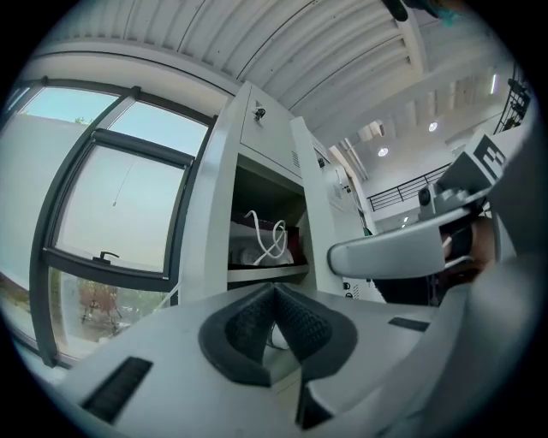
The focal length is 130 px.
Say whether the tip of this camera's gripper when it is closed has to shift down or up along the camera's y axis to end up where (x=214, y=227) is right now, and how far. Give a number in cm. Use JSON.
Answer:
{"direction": "up", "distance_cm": 3.8}

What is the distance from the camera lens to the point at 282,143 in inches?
14.22

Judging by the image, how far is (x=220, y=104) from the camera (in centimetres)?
99.2

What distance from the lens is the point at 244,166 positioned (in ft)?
0.847

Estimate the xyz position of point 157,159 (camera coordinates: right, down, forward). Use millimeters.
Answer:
(-801, -394, 681)

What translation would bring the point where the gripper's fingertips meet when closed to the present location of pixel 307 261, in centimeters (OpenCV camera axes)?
(9.0, 7.5, 23.6)

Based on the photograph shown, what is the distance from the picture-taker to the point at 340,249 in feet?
0.279

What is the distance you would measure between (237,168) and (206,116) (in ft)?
4.615

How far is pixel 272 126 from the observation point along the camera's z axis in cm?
36.0

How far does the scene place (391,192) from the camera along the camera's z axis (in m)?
4.755

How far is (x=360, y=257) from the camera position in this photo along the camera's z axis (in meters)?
0.074

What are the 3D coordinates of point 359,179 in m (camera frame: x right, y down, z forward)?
(4.327, -1.845, 5.665)

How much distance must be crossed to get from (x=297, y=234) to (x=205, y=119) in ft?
4.927

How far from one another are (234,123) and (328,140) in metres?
1.743

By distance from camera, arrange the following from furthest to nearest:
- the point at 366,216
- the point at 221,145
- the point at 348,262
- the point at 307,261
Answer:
the point at 366,216, the point at 307,261, the point at 221,145, the point at 348,262

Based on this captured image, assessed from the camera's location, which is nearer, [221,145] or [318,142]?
[221,145]

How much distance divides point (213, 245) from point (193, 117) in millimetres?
1525

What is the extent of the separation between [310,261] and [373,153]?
700.8cm

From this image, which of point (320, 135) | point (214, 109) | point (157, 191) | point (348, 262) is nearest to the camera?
point (348, 262)

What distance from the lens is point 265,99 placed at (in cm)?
41.3

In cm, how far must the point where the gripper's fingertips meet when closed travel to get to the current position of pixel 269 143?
31.6

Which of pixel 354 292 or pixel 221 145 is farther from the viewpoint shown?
pixel 354 292

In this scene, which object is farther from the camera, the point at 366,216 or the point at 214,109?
the point at 366,216

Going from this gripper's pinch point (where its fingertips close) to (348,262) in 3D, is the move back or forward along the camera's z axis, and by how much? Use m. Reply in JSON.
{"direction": "back", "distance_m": 0.031}

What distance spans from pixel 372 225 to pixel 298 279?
20.304 ft

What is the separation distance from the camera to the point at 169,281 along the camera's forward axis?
0.549m

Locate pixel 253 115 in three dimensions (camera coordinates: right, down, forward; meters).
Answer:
(-0.054, -0.284, 0.311)
